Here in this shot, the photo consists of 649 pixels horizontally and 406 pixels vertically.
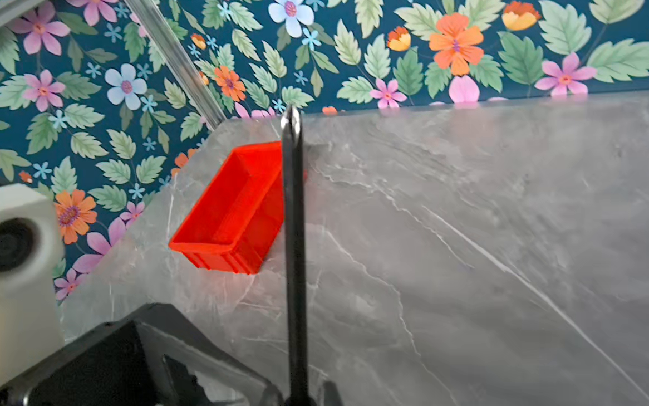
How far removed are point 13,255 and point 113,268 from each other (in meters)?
0.601

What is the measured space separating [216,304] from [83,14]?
61.5cm

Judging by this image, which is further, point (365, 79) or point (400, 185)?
point (365, 79)

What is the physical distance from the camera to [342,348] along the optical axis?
37.9 cm

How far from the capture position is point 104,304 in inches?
22.90

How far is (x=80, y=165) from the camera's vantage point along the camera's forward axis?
70.1cm

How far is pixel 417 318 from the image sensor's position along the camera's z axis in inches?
14.60

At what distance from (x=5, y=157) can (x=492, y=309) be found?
77.0 centimetres

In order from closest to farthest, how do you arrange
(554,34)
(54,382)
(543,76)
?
(54,382), (554,34), (543,76)

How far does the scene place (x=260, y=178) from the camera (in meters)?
0.630

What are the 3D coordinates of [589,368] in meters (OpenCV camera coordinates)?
(0.188, 0.111, 0.297)

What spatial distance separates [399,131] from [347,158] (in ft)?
0.279

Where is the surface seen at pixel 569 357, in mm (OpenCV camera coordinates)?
(180, 108, 306)

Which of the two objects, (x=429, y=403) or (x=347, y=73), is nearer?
(x=429, y=403)

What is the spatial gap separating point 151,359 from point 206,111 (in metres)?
0.833

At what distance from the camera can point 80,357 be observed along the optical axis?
14.2 cm

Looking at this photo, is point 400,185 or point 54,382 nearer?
point 54,382

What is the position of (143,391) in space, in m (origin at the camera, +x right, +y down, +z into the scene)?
(-0.085, 0.081, 0.166)

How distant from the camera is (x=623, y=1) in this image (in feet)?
1.411

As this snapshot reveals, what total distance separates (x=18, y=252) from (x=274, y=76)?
2.221 ft

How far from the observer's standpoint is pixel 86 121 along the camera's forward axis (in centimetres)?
70.5

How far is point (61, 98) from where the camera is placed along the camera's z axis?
2.180ft

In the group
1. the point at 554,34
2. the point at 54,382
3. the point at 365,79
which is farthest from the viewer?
the point at 365,79
